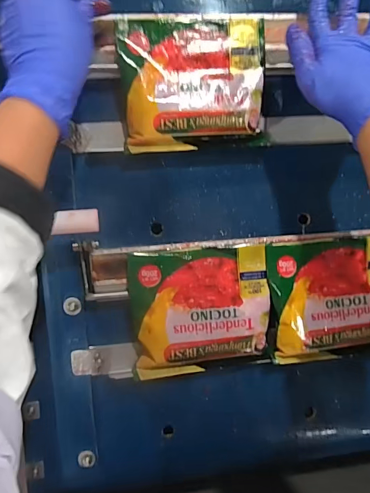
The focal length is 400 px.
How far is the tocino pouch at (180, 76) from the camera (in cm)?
40.9
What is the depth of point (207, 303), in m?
0.40
